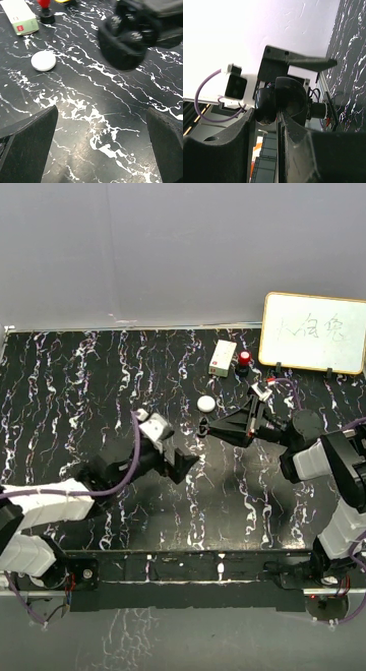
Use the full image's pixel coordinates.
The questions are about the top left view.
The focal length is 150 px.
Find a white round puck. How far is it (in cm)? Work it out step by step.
Position in the image: (44, 60)
Endpoints: (31, 61), (56, 61)
Span in pixels = 56 - 31 = 25 px
Physical span ≈ 5.1 cm
Depth = focal length * physical span / span in pixels = 150 * 5.1 / 25 = 30.6 cm
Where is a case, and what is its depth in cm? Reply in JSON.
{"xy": [130, 42], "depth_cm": 10.8}
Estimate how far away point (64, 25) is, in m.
0.408
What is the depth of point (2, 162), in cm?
7.0
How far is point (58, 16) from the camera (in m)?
0.428
